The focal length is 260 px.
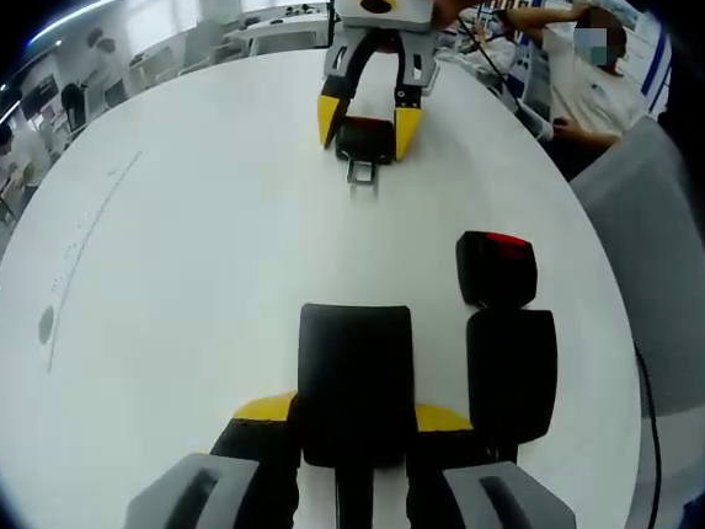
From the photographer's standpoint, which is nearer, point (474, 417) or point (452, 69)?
point (474, 417)

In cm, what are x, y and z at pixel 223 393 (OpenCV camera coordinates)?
(-7.2, 7.0, 11.9)

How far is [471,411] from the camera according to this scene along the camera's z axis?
0.100 metres

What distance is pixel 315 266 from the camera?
0.541 feet

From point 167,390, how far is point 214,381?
35 millimetres

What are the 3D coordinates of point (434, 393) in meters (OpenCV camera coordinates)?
(0.046, 0.070, 0.127)

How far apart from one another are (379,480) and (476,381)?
71mm

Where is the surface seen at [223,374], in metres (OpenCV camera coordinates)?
(-0.073, 0.061, 0.125)

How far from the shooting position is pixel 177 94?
0.367 metres

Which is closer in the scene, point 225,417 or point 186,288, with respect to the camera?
point 225,417

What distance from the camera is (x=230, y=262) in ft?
0.533

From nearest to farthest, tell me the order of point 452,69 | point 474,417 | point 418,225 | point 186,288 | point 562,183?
point 474,417, point 186,288, point 418,225, point 562,183, point 452,69

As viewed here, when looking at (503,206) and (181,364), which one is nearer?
(181,364)

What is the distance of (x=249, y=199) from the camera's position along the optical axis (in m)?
0.193

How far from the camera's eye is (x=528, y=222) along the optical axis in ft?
0.668

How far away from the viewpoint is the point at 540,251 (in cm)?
18.7

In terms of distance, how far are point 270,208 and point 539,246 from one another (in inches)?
9.02

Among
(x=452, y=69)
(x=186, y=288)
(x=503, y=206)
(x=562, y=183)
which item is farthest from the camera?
(x=452, y=69)

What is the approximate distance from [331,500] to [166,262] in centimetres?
19.0

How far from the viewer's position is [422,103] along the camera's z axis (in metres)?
0.316

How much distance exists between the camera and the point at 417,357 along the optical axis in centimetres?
13.8

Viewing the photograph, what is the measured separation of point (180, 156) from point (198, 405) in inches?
10.15

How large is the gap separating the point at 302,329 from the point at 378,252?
0.082 m
